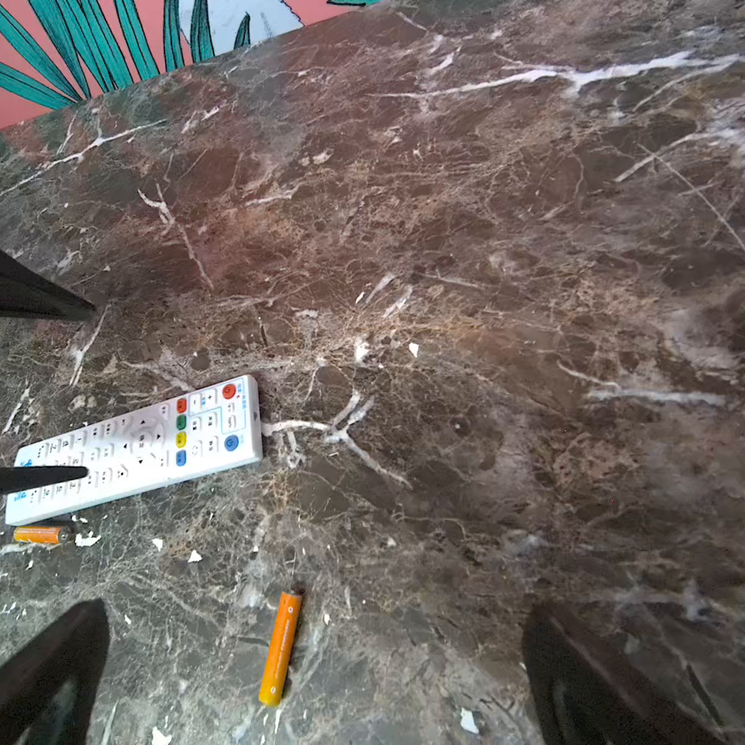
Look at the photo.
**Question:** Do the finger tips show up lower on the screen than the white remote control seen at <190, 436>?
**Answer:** yes

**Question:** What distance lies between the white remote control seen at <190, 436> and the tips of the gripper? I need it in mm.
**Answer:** 170 mm

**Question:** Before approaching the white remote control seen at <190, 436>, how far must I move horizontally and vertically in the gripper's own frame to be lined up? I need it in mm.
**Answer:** 69 mm to the left, then 48 mm down

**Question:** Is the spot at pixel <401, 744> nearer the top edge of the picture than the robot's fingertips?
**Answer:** no

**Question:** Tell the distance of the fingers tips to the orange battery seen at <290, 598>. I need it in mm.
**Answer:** 114 mm

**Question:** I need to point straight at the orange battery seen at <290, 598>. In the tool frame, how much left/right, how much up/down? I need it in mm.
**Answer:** 9 mm to the left, then 87 mm down

